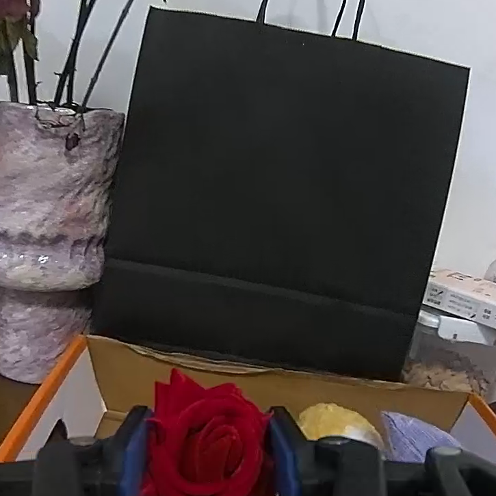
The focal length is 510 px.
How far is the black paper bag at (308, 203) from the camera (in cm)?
38.7
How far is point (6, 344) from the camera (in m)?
0.42
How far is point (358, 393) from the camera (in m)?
0.39
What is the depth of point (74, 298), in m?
0.43
